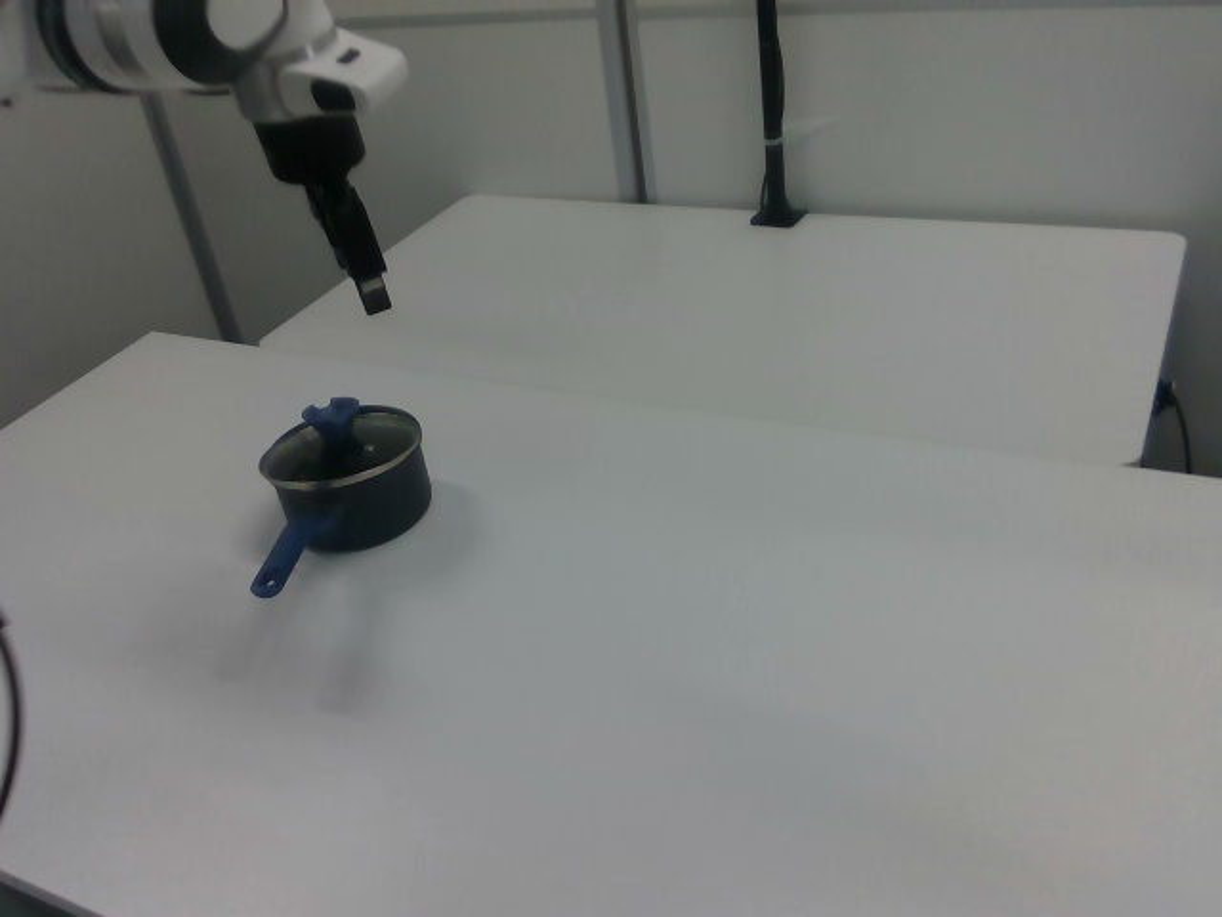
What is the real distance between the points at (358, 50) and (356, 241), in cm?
13.9
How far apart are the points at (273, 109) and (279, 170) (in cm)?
5.7
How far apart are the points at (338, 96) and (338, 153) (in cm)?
6.3
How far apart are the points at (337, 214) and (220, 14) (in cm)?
17.9
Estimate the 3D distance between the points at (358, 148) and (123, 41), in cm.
20.5
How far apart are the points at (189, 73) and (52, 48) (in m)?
0.097
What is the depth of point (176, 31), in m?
0.718
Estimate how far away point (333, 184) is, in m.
0.892
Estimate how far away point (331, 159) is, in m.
0.882
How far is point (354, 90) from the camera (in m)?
0.821
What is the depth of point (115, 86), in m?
0.775
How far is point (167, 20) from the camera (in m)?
0.713
